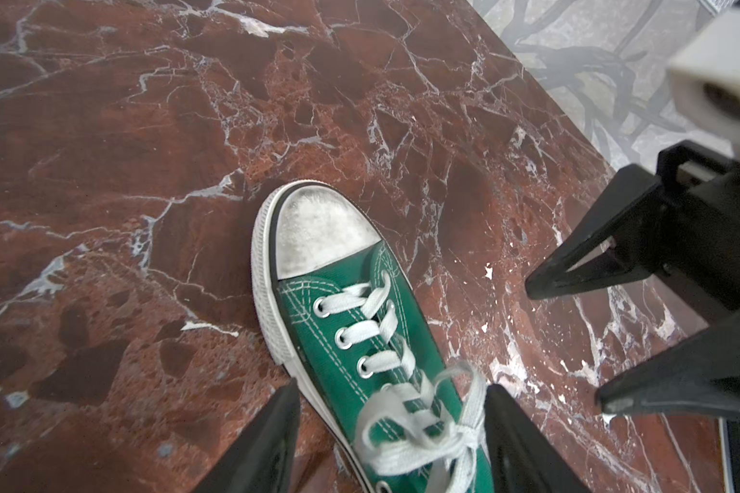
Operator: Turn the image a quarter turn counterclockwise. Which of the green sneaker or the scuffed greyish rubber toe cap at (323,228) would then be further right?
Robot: the green sneaker
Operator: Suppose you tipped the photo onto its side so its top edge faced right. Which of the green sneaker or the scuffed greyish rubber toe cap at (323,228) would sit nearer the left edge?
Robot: the green sneaker
